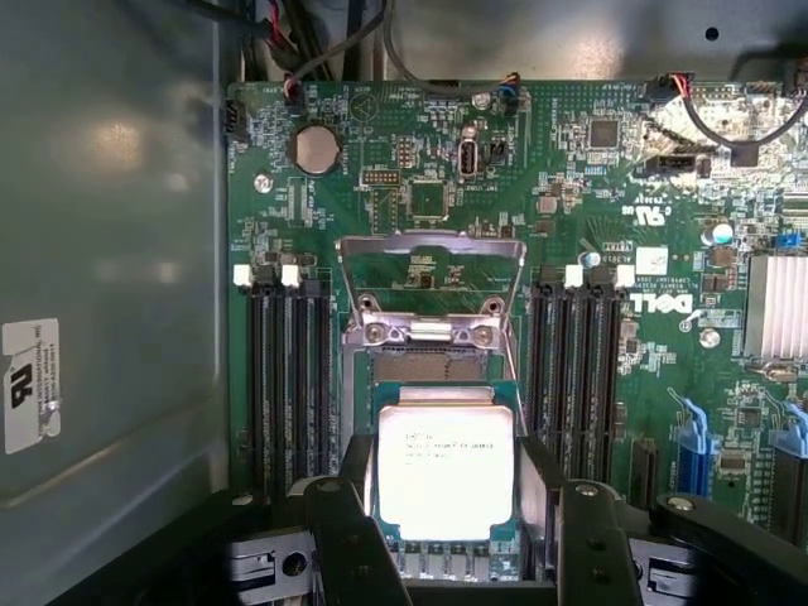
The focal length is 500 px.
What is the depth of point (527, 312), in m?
0.21
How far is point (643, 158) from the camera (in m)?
0.21
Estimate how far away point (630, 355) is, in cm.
21.5
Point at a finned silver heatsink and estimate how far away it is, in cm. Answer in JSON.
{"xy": [778, 278], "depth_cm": 19.6}
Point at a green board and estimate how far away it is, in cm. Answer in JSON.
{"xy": [568, 183], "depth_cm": 21.0}
